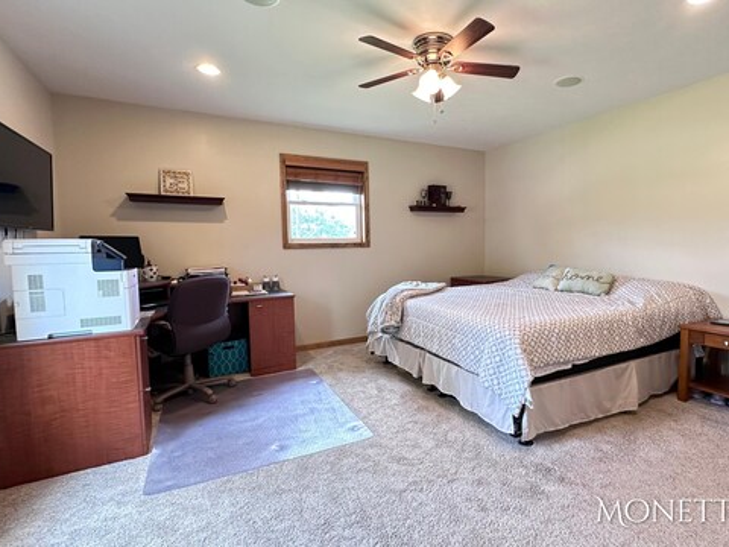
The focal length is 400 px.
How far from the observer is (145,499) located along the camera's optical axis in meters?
2.04

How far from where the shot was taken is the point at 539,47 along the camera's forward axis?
2441mm

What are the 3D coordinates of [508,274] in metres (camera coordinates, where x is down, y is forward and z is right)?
(0.01, 5.04, 1.90)

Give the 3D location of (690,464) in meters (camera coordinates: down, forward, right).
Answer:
(1.00, 1.90, 1.71)

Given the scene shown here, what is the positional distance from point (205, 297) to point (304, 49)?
1.83 meters

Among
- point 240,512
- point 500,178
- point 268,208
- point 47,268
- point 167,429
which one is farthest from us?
point 500,178

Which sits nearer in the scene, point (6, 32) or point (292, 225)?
point (6, 32)

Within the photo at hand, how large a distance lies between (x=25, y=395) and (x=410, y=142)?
13.6 ft

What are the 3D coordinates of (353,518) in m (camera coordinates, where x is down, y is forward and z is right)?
(1.07, 1.76, -0.04)

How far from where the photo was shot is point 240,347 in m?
3.86

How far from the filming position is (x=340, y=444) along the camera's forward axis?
2.41m

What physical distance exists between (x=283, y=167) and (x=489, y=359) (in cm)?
302

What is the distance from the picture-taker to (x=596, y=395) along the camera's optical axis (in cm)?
244

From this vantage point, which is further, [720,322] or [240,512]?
[720,322]

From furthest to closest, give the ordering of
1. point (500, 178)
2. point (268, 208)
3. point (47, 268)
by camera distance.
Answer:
point (500, 178) → point (268, 208) → point (47, 268)

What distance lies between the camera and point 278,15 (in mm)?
2267

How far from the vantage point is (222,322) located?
3.30 metres

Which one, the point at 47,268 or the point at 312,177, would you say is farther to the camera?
the point at 312,177

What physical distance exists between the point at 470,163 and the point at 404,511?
4507mm

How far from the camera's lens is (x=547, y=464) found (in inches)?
79.7

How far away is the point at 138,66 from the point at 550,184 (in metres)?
3.91

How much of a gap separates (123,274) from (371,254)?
280 cm

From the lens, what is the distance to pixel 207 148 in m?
4.05
